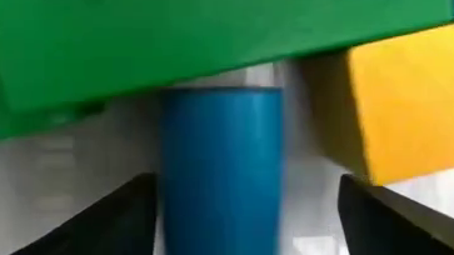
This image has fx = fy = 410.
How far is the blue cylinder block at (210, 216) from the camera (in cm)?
9.6
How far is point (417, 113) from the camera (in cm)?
8.4
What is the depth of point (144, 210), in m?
0.09
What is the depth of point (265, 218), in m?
0.09
